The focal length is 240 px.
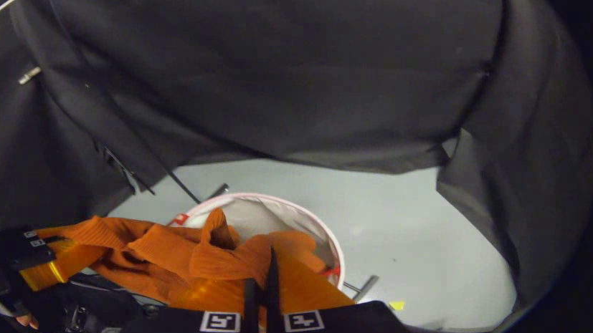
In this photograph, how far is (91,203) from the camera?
94.6cm

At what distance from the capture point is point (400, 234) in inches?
38.44

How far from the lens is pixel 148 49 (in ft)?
1.650

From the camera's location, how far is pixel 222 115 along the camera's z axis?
0.788 metres

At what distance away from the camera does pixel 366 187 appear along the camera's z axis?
1.124m

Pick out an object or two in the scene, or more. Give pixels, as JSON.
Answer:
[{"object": "hamper", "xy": [300, 208]}]

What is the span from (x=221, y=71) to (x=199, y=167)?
0.789 m

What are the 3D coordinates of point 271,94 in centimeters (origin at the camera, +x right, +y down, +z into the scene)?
(-7.8, -26.7, 71.7)

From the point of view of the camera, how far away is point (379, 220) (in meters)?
1.030

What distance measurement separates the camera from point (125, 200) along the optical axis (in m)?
1.101

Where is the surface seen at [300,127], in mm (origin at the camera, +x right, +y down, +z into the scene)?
(19, -166, 866)

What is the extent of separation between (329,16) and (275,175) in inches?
35.22

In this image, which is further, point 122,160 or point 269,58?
point 122,160

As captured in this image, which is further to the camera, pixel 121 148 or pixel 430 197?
pixel 430 197

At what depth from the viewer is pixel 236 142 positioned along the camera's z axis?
36.44 inches

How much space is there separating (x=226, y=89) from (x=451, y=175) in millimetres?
1122

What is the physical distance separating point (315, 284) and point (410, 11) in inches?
28.12
